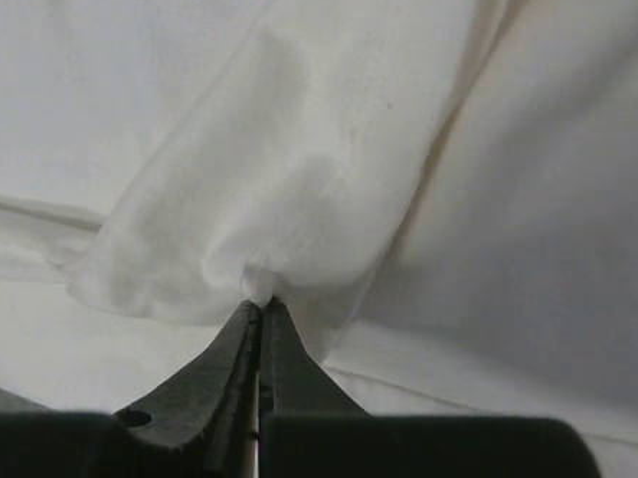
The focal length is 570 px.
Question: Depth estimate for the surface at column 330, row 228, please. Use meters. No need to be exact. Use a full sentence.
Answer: From the lens, the surface at column 330, row 228 is about 0.13 m away.

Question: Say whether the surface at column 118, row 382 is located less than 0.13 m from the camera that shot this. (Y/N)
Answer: N

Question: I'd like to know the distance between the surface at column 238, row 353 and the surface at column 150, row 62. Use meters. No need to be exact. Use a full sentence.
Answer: The surface at column 238, row 353 and the surface at column 150, row 62 sit about 0.09 m from each other.

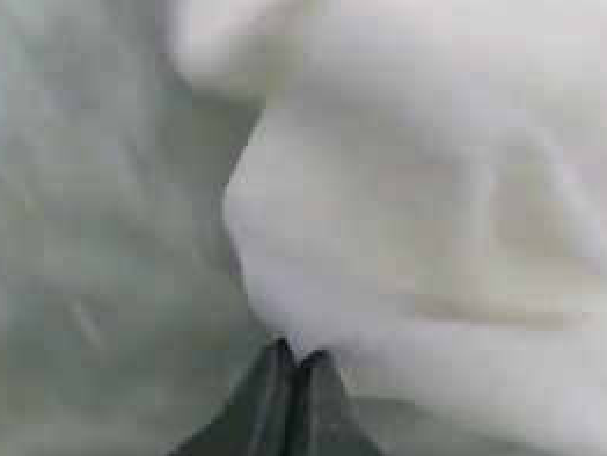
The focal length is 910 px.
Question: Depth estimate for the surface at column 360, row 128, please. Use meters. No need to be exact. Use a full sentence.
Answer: From the lens, the surface at column 360, row 128 is about 0.18 m away.

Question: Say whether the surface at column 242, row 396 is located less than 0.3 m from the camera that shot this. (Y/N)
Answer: Y

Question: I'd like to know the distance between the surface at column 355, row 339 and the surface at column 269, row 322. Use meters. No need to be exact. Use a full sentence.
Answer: The surface at column 355, row 339 and the surface at column 269, row 322 sit about 0.02 m from each other.

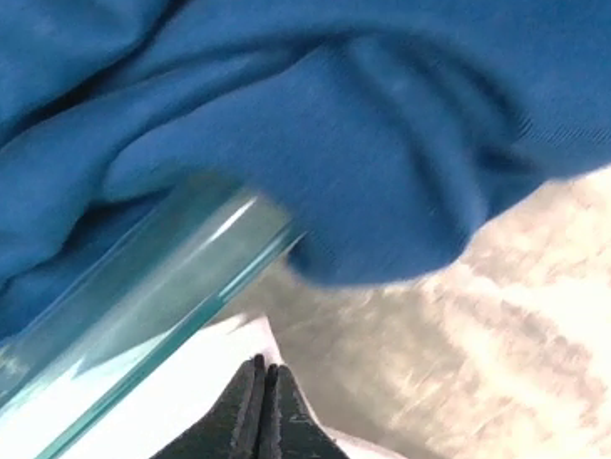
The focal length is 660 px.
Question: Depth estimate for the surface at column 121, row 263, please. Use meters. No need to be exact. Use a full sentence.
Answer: From the lens, the surface at column 121, row 263 is about 0.15 m away.

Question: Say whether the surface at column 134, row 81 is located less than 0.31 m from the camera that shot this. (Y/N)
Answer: Y

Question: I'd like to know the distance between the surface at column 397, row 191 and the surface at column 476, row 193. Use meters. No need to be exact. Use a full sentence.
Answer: The surface at column 397, row 191 and the surface at column 476, row 193 sit about 0.02 m from each other.

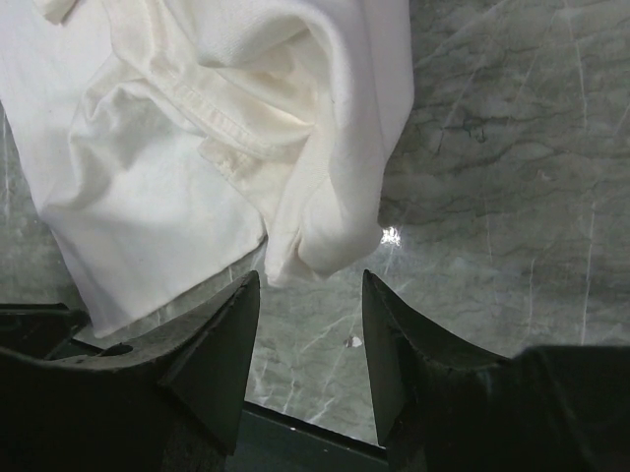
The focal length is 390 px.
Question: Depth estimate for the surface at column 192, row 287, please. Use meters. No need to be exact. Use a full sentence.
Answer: From the lens, the surface at column 192, row 287 is about 0.29 m away.

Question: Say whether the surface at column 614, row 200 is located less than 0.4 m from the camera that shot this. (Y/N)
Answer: Y

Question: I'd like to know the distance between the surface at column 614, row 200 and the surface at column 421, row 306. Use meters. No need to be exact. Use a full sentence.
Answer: The surface at column 614, row 200 and the surface at column 421, row 306 sit about 0.10 m from each other.

